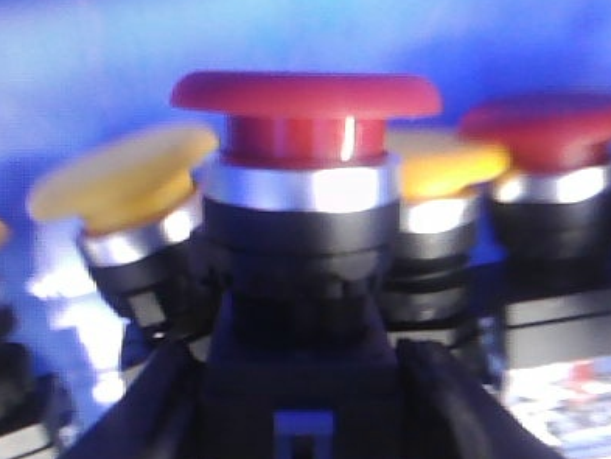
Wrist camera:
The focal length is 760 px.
Question: Is it the surface at (473,442) or the surface at (439,168) that's farther from the camera?
Answer: the surface at (439,168)

Question: Is it the surface at (137,119) or the surface at (146,389) that's farther from the camera?
Answer: the surface at (137,119)

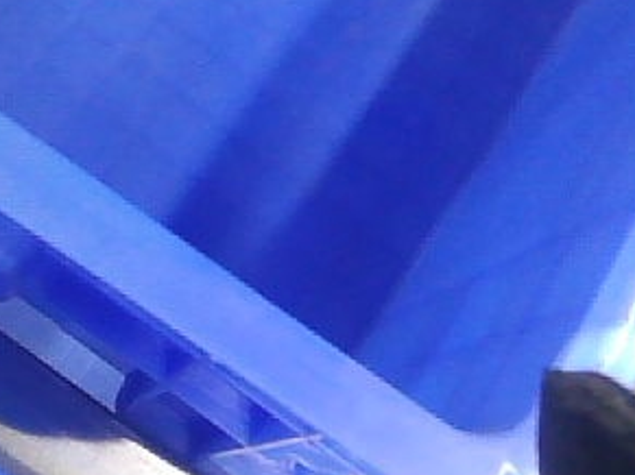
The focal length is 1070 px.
Question: Is it the surface at (553,275) or the surface at (243,236) that's farther from the camera?
Answer: the surface at (243,236)

Question: Is it the surface at (33,81) or the surface at (463,395) that's farther from the camera?
Answer: the surface at (33,81)

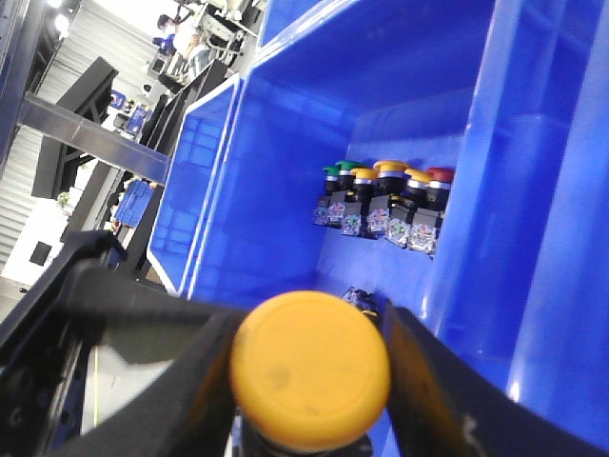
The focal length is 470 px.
Question: Is it the surface at (355,285) or the surface at (518,157) that's farther from the camera?
Answer: the surface at (355,285)

Question: Is it the surface at (203,123) or the surface at (421,414) that's farther from the camera?
Answer: the surface at (203,123)

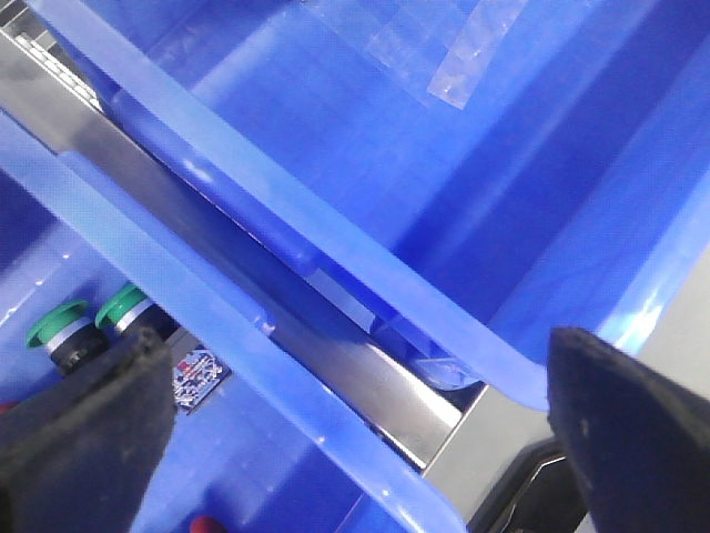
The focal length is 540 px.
Question: Is it the surface at (208,312) or the surface at (334,137) that's farther from the camera?
Answer: the surface at (334,137)

Question: Is it the surface at (385,388) or the surface at (388,96) that's farther from the camera?
Answer: the surface at (388,96)

